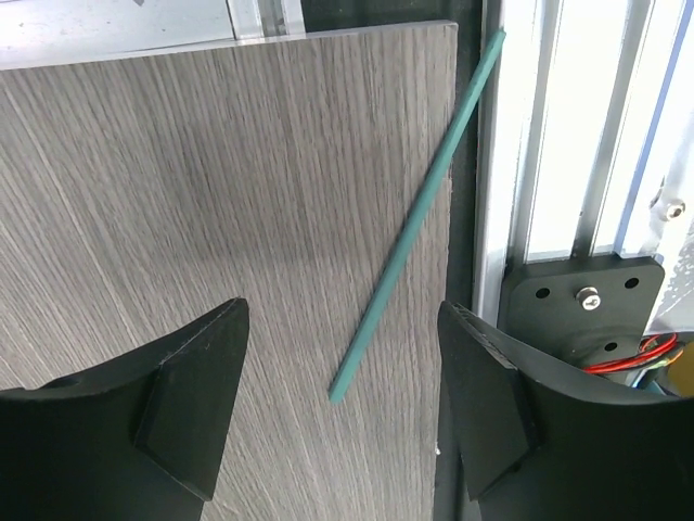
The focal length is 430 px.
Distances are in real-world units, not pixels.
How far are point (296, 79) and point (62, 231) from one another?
0.379 ft

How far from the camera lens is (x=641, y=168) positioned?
0.165m

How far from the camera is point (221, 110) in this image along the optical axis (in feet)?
0.491

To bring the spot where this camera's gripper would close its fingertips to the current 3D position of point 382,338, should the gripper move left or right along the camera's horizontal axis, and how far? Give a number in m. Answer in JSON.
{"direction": "right", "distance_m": 0.020}

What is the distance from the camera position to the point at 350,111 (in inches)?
5.97

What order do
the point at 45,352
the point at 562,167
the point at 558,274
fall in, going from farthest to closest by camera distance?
1. the point at 45,352
2. the point at 558,274
3. the point at 562,167

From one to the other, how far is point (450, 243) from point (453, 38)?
0.092m

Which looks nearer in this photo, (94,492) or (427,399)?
(94,492)

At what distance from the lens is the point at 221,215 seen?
0.565 ft

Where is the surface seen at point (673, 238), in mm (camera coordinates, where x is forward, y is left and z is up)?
(181, -140, 9)

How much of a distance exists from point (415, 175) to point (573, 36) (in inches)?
2.73

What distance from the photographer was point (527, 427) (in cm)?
7.7

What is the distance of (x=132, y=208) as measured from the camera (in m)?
0.169

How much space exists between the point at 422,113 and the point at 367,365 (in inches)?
5.12

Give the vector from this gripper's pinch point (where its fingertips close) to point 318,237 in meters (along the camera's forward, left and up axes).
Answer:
(0.030, 0.010, 0.028)

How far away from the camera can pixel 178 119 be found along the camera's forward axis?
15.1 centimetres

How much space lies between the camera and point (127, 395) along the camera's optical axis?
0.234 ft

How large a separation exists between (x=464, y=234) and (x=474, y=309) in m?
0.039

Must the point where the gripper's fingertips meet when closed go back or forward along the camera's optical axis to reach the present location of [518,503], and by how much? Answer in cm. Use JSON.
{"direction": "back", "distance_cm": 6.7}

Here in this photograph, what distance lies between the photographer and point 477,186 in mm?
184

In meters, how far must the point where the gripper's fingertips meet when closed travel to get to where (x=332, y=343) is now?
0.069

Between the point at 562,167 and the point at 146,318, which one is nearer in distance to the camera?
the point at 562,167

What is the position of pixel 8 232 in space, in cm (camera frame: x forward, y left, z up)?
(17.3, 14.0, 1.1)

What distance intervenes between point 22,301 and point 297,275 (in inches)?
5.00

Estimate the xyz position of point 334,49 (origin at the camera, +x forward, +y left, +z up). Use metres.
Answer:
(0.140, 0.005, 0.070)

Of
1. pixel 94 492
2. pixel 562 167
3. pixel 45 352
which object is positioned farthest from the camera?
pixel 45 352
